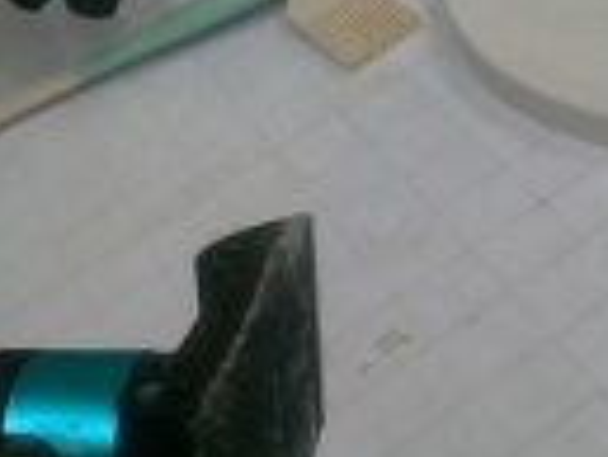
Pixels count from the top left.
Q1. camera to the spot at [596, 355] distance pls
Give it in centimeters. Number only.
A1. 23.1

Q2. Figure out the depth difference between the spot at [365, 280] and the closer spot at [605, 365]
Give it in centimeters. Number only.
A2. 4.6

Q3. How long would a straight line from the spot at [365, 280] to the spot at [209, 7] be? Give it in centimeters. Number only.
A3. 14.8

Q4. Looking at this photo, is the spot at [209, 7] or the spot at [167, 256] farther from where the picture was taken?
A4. spot at [209, 7]

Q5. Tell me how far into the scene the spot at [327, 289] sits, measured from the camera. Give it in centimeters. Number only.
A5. 27.7

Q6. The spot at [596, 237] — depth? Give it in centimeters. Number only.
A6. 25.3

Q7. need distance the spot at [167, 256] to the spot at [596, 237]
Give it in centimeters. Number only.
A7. 12.6

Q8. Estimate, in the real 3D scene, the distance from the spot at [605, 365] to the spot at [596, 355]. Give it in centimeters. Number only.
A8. 0.4

